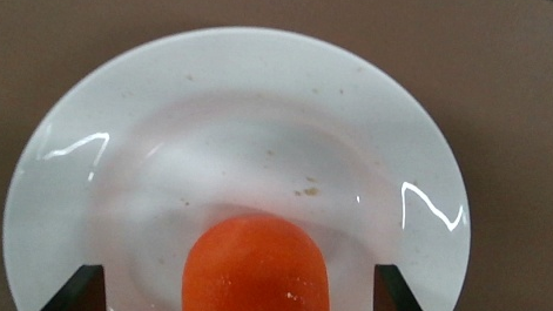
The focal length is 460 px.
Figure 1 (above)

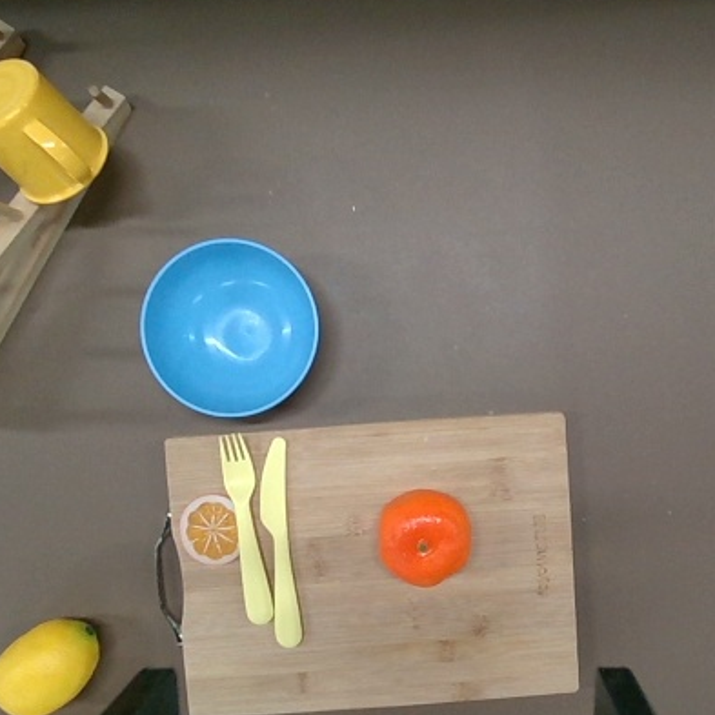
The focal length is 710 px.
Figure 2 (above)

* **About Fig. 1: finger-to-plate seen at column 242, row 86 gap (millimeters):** 84
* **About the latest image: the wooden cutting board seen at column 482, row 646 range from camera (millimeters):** 588
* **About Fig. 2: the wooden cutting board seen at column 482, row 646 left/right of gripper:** right
